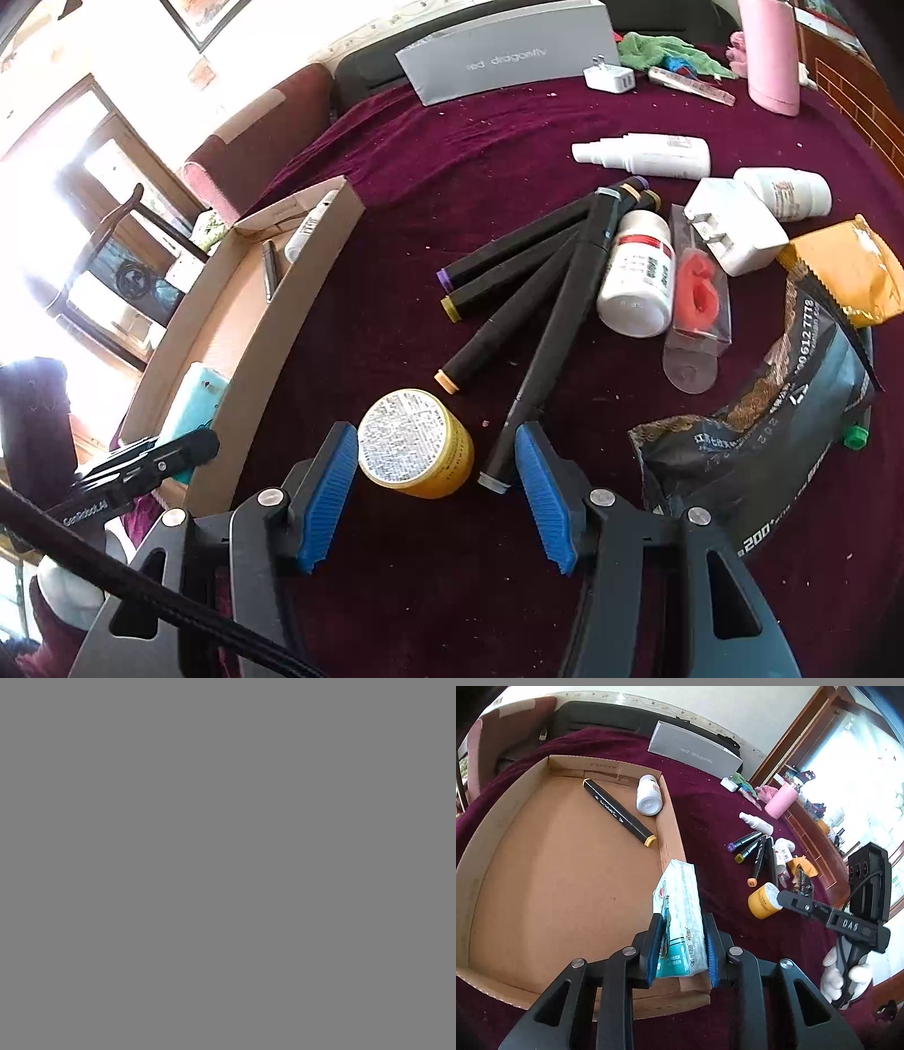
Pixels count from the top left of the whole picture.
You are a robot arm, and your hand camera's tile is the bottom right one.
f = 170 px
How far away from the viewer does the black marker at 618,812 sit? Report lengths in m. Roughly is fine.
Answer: Around 0.18 m.
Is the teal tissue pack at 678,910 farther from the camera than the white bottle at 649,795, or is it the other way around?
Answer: The white bottle.
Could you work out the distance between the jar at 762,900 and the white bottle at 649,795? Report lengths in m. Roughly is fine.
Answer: Around 0.19 m.
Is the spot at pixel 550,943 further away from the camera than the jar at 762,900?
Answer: Nope.
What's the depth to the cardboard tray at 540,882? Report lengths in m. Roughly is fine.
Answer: Around 0.11 m.
